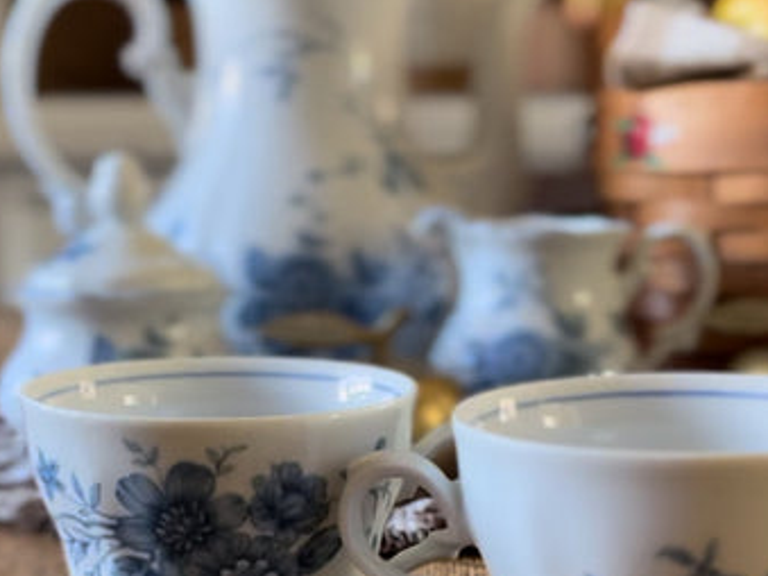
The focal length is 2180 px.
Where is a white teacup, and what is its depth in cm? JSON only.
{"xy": [214, 506], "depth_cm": 48.4}
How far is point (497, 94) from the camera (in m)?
0.825
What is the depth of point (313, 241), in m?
0.738
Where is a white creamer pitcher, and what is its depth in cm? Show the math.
Position in the image: (558, 295)
Edges: (456, 302), (717, 286)
Apparent span = sqrt((717 - 456)^2 + (302 - 286)^2) = 261 px
Real span ≈ 8.5 cm
Distance = focal length * real span / apparent span = 2180 * 8.5 / 261 = 71.0 cm
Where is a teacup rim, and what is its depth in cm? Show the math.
Position in the image: (209, 363)
Edges: (19, 391), (413, 382)
Apparent span = sqrt((413 - 19)^2 + (391 - 382)^2) = 394 px
Real span ≈ 9.7 cm
Distance = focal length * real span / apparent span = 2180 * 9.7 / 394 = 53.7 cm
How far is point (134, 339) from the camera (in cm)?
66.2
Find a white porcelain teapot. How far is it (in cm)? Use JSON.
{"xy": [286, 98], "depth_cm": 75.4}
